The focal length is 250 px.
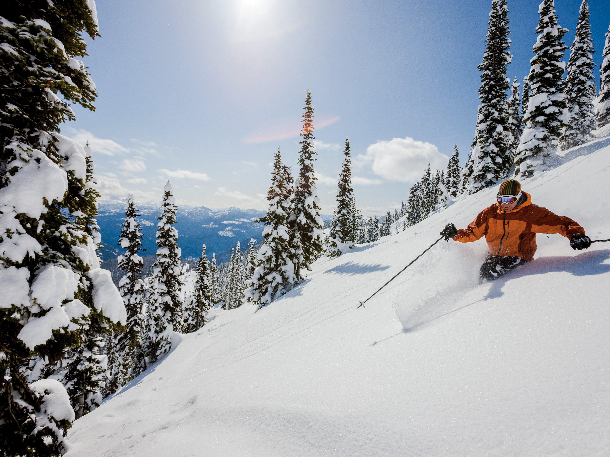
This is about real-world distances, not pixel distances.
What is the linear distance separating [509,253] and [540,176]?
13758mm

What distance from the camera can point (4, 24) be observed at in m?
3.89

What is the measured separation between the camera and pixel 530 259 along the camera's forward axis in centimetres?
424

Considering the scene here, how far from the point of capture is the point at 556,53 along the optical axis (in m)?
16.0

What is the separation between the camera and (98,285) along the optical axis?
196 inches

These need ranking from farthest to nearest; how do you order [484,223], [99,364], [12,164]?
1. [99,364]
2. [484,223]
3. [12,164]

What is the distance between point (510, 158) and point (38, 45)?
3215cm

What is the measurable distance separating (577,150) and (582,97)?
61.1 ft

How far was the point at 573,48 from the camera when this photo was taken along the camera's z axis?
25.1 meters

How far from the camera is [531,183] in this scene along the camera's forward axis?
1278 centimetres

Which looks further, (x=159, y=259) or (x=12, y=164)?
(x=159, y=259)

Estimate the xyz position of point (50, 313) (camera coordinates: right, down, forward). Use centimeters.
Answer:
(-371, 125, 384)

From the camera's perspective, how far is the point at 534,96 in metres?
16.4

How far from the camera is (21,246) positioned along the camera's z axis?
3751 mm

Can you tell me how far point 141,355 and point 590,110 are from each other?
4954 cm

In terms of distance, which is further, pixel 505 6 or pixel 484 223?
pixel 505 6

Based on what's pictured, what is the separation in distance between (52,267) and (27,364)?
2.18 m

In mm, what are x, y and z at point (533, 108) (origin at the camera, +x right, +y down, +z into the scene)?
(16078, -8403, 16333)

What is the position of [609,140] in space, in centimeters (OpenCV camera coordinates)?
(1645, -472, 1229)

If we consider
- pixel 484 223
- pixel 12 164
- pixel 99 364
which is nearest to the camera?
pixel 12 164

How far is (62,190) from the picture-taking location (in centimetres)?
401

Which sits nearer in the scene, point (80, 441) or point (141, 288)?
point (80, 441)

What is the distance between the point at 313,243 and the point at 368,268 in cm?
1017
